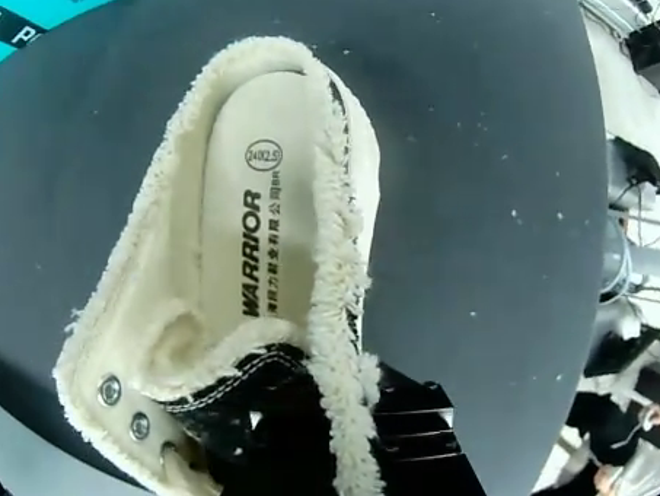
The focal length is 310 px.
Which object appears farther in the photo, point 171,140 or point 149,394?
point 171,140

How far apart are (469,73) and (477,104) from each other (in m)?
0.02

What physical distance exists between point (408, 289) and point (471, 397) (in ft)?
0.29

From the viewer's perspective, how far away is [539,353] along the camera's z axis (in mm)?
170

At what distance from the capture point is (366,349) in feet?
0.53

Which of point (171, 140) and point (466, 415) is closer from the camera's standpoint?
point (171, 140)

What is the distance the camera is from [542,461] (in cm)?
18.3

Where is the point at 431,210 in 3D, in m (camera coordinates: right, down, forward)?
(0.054, -0.020, 0.158)

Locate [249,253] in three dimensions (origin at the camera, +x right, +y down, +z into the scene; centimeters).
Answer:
(-3.1, 0.2, 11.6)

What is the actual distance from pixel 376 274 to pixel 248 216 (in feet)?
0.25

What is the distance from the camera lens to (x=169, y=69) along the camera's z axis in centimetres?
14.4

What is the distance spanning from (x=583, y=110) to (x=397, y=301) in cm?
20.8

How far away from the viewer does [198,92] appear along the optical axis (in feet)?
0.31

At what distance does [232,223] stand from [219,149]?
29 mm

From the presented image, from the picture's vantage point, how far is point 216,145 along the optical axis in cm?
10.9

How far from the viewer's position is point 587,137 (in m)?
0.16

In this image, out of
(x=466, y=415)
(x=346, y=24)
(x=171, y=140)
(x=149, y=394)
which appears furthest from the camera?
(x=466, y=415)

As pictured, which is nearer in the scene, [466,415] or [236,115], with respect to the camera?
[236,115]

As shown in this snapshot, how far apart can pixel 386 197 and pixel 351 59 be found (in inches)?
3.23

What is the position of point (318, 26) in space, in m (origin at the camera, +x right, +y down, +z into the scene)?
(-0.009, -0.129, 0.147)

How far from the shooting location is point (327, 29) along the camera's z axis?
14.7cm

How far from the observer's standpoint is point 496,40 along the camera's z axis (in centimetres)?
15.2

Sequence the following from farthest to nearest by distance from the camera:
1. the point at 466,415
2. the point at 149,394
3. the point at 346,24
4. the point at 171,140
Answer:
the point at 466,415, the point at 346,24, the point at 171,140, the point at 149,394
